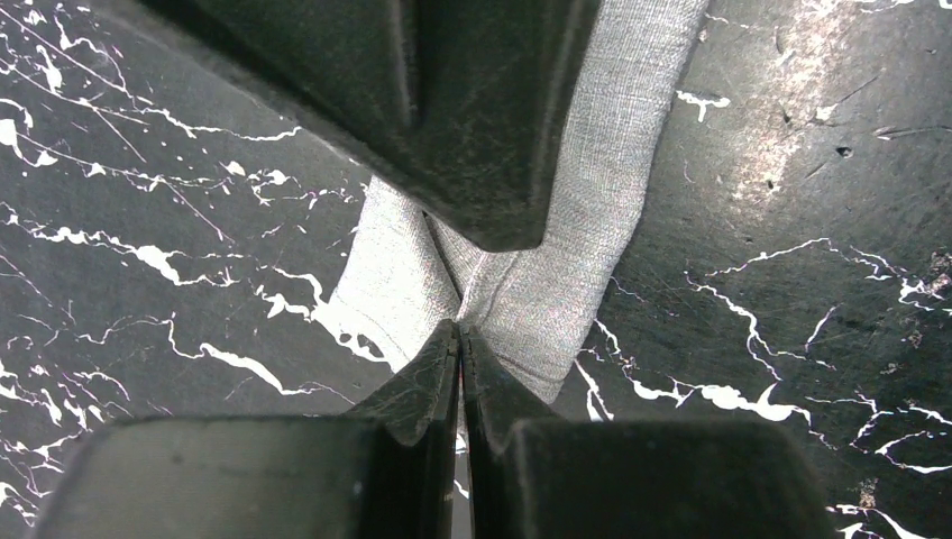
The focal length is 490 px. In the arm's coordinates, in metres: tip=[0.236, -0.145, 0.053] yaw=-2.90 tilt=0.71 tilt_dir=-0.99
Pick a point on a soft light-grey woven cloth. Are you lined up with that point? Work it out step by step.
Soft light-grey woven cloth: at (527, 297)
Where the gripper would land if lowered vertically: (476, 313)
Offset right in the image ≈ 0.017 m
Offset up in the image ≈ 0.006 m
Image right, in the arm's axes = (cos(yaw), sin(yaw)) = (cos(-2.90), sin(-2.90)) = (-0.971, -0.239)
Image up, in the arm's axes = (-sin(yaw), cos(yaw)) = (0.239, -0.971)
Move = offset right × image right + offset up × image up = 0.017 × (-0.971, -0.239) + 0.006 × (0.239, -0.971) = (-0.015, -0.010) m
Target = tip + move = (0.236, -0.145) + (-0.015, -0.010) = (0.221, -0.155) m
Distance to move = √((-0.015)² + (-0.010)²) = 0.018 m
Lined up (within 0.02 m)? 0.018 < 0.02, so yes
